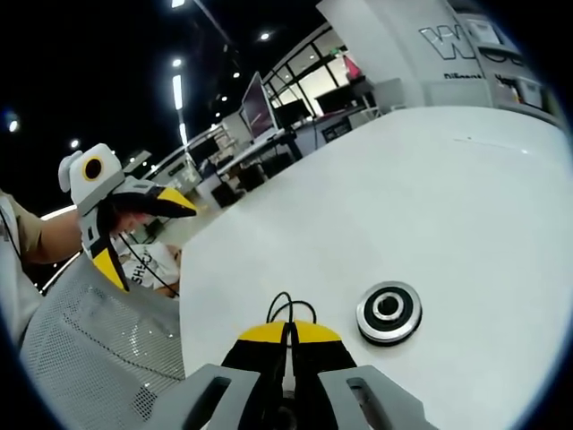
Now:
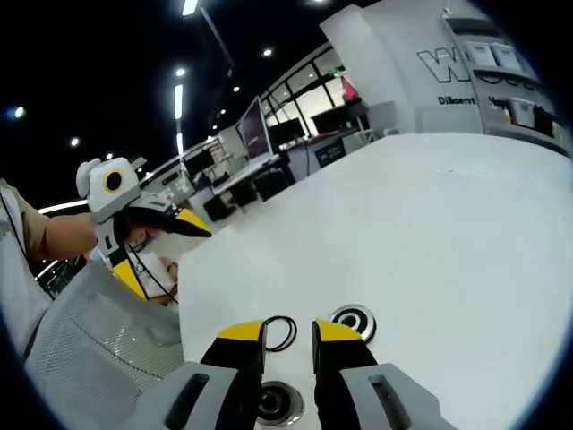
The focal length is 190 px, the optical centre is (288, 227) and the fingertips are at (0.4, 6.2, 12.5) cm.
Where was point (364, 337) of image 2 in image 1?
[411, 328]
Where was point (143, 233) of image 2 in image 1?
[133, 221]
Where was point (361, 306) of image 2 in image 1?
[402, 285]
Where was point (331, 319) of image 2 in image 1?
[364, 302]
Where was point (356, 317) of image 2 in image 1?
[398, 299]
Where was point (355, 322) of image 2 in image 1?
[398, 307]
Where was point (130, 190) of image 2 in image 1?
[112, 176]
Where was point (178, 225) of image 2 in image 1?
[161, 206]
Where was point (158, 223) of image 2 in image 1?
[142, 207]
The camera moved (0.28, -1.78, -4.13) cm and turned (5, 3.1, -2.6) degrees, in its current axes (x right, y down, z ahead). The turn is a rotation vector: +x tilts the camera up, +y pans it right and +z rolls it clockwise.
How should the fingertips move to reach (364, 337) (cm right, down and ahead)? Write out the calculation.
Match in image 1: (411, 328)
Lens distortion: too large to triangulate
Depth ≈ 12.1 cm
Right of the camera ≈ 5.9 cm
Down from the camera ≈ 8.6 cm
Offset = (right, down, depth) − fingertips = (5.9, 8.6, 12.1) − (0.4, 6.2, 12.5) = (5.5, 2.4, -0.4) cm
Is that point where the fingertips would close? no
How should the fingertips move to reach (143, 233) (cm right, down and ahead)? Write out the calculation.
Match in image 1: (133, 221)
Lens distortion: too large to triangulate
Depth ≈ 22.4 cm
Right of the camera ≈ -21.8 cm
Down from the camera ≈ 0.9 cm
Offset = (right, down, depth) − fingertips = (-21.8, 0.9, 22.4) − (0.4, 6.2, 12.5) = (-22.2, -5.3, 9.9) cm
Is that point where the fingertips would close? no
